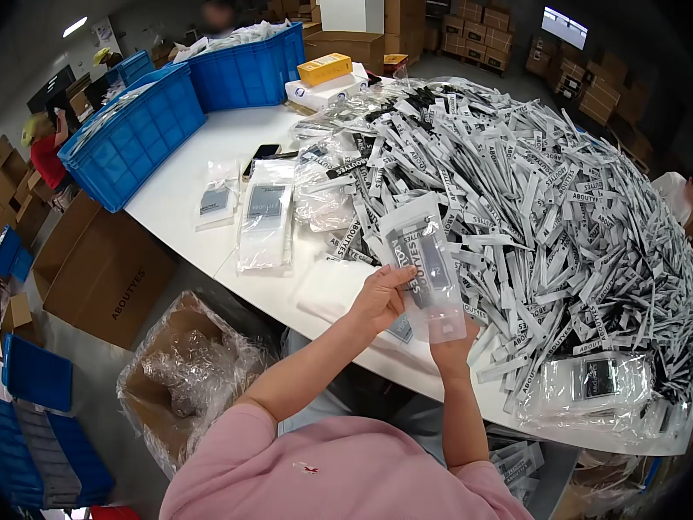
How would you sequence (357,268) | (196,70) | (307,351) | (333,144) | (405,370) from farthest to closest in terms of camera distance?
1. (196,70)
2. (333,144)
3. (357,268)
4. (405,370)
5. (307,351)

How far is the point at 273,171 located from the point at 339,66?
0.580 meters

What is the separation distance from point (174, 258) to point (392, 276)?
135.9cm

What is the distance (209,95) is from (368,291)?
3.933ft

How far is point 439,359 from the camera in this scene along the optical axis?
346 mm

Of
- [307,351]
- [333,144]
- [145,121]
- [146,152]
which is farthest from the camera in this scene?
[146,152]

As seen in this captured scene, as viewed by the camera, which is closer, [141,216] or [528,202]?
[528,202]

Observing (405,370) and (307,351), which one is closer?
(307,351)

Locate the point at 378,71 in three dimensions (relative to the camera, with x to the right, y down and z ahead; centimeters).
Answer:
(32.7, -180.7, 206.8)

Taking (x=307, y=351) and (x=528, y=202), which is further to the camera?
(x=528, y=202)

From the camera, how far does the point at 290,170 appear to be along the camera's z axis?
674 millimetres

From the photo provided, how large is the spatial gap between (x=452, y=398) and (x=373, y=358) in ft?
0.570

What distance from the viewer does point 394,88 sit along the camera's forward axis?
0.854 meters

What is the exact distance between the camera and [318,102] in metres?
0.868

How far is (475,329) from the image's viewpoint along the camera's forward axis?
0.332 m

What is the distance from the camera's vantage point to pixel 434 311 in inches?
13.96

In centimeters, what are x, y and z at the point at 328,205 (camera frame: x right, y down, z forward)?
(-3.8, -12.0, 57.5)

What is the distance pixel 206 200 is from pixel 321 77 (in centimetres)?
64.0

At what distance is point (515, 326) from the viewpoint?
452 mm

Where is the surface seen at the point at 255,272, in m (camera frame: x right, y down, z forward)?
(-0.203, 0.027, 0.572)

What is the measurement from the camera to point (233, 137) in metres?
0.850

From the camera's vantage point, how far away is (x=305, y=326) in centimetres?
50.0

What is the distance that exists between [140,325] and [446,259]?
1.653m
